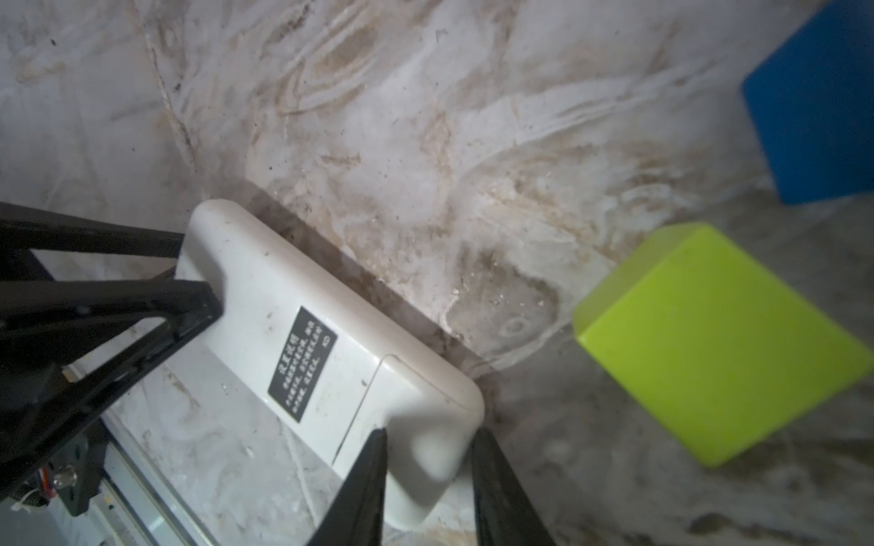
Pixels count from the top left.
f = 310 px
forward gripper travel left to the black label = 0.021 m
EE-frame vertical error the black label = 0.019 m up
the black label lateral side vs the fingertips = Left
